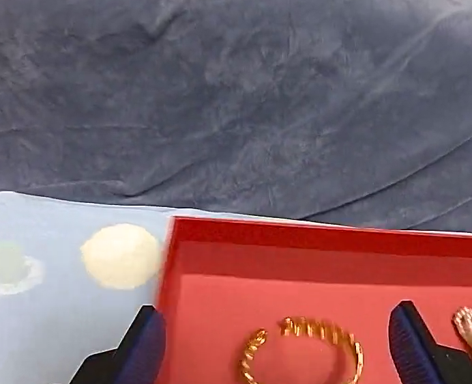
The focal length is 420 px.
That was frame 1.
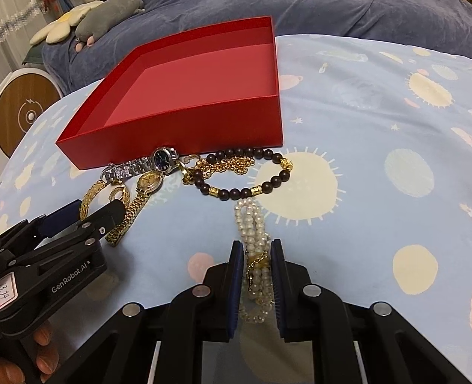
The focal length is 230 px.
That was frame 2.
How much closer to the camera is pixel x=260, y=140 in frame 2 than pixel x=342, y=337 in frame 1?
31 mm
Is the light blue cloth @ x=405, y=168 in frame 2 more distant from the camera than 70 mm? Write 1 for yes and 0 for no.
1
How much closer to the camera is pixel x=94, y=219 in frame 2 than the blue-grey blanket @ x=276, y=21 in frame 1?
462 mm
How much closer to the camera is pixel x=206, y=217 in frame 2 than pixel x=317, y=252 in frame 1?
56 mm
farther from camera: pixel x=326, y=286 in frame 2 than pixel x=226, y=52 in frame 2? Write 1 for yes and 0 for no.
0
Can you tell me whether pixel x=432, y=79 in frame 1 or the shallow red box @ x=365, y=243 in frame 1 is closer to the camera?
the shallow red box @ x=365, y=243 in frame 1
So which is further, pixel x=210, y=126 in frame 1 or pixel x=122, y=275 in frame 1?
pixel x=210, y=126 in frame 1
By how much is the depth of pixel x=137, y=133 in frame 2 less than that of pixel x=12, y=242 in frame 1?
54 mm
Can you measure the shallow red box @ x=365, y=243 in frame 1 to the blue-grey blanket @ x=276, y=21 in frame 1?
around 483 mm
